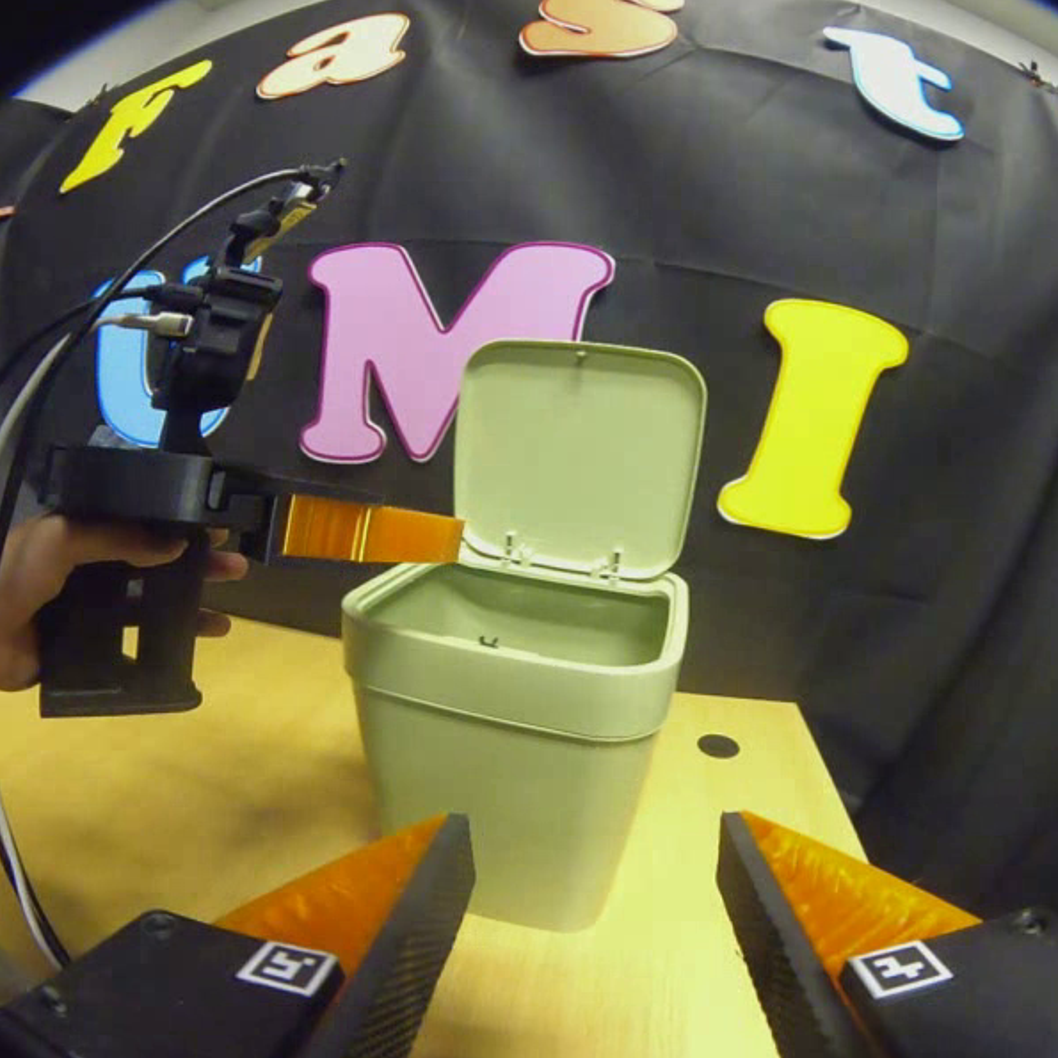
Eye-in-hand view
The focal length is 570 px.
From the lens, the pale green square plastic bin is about 27 cm away.
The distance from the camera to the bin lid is 42 cm.
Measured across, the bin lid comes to 19 cm.
